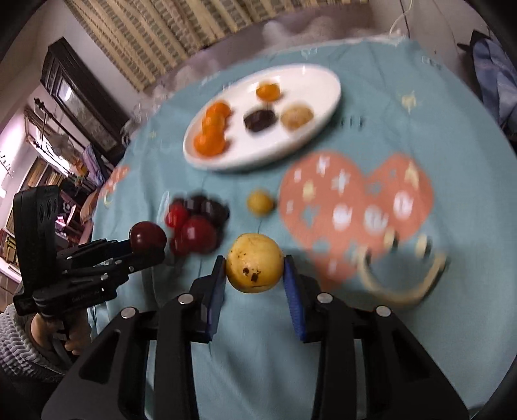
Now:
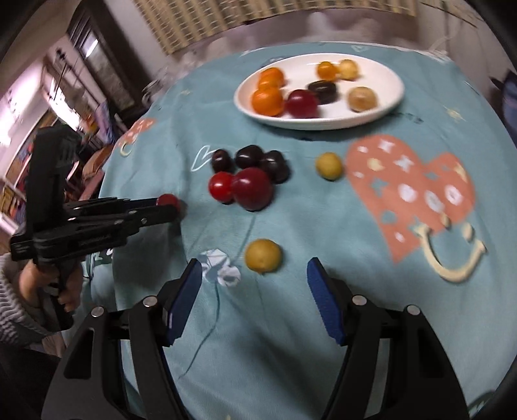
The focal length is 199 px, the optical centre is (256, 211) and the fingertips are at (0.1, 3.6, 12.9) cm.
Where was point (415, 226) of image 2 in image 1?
[351, 252]
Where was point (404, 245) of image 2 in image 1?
[337, 274]
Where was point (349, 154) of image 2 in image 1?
[283, 184]
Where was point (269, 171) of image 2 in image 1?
[209, 218]
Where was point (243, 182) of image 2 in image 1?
[190, 232]
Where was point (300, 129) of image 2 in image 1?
[235, 167]
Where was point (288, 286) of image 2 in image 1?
[228, 325]
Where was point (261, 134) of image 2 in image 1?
[208, 176]
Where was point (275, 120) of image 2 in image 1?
[212, 163]
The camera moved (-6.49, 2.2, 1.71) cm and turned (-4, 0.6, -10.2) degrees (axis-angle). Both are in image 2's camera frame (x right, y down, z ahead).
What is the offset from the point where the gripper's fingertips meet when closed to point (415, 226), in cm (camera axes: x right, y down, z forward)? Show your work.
In image 1: (351, 252)
Lens distortion: too large to triangulate
Depth by eye: about 12.4 cm
Right of the camera: about 13.0 cm
Down from the camera: about 1.3 cm
From the fingertips = (right, down, depth) - fingertips = (13.0, 1.3, 12.4) - (0.1, 3.6, 12.9) = (12.9, -2.3, -0.5) cm
Between the fingers? no
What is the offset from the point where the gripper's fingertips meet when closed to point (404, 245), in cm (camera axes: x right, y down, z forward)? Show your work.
In image 1: (337, 274)
Lens distortion: too large to triangulate
Depth by eye: about 12.3 cm
Right of the camera: about 11.6 cm
Down from the camera: about 2.6 cm
From the fingertips = (right, down, depth) - fingertips = (11.6, 2.6, 12.3) - (0.1, 3.6, 12.9) = (11.5, -1.0, -0.6) cm
Between the fingers? no
